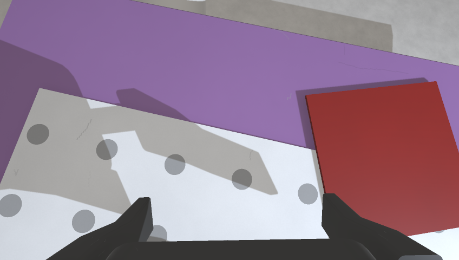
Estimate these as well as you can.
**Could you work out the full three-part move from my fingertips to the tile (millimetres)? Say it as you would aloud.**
right: one hundred eight millimetres; up: twenty-five millimetres; forward: thirty-five millimetres

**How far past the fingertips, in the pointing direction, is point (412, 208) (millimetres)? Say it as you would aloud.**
twenty-three millimetres

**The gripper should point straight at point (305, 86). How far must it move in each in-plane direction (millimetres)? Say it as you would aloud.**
right: fifty-two millimetres; up: seventy-two millimetres

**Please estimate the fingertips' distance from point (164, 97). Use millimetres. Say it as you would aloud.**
ninety-two millimetres

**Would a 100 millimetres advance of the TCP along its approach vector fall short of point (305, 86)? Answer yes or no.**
no

